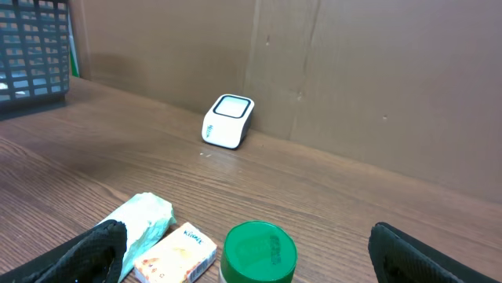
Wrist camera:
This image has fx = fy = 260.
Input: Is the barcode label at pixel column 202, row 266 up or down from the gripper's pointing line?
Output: Down.
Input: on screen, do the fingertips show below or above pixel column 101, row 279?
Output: Above.
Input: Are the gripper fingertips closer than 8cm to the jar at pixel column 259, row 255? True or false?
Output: False.
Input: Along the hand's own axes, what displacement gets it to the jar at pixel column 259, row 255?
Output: Right 0.8cm / down 10.6cm / forward 8.3cm.
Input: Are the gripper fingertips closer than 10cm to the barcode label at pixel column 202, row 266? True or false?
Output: False.
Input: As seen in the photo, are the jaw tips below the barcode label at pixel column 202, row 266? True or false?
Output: False.
